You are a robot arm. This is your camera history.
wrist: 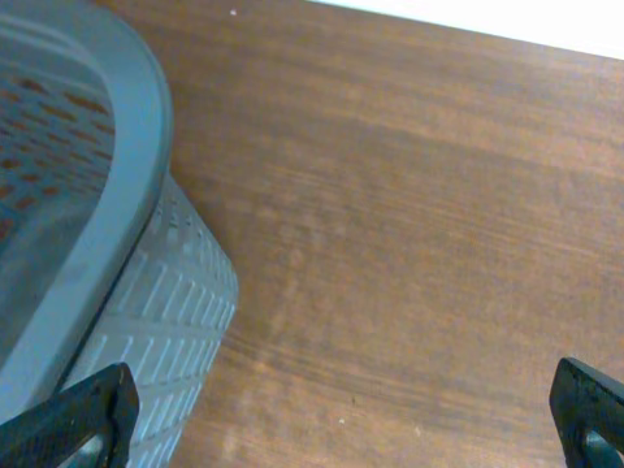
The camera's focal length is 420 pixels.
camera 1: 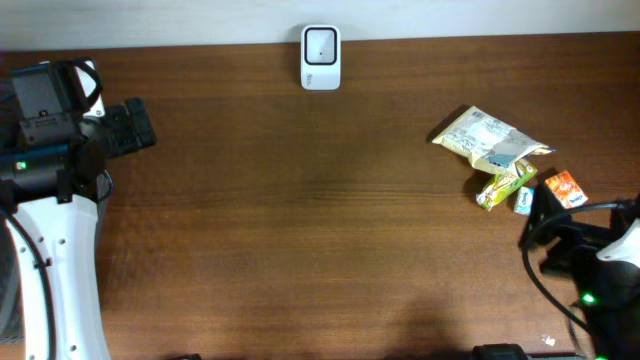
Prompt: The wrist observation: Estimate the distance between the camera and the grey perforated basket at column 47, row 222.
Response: 0.434 meters.

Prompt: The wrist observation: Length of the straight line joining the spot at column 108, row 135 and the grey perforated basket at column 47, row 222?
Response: 0.238 meters.

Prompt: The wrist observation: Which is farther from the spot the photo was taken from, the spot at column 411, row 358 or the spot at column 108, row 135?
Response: The spot at column 411, row 358.

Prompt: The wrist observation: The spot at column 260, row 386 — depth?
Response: 0.394 meters.

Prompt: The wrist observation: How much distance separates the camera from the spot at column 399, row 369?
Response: 0.381 meters.

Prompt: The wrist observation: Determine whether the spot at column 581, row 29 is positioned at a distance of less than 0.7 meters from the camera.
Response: Yes.

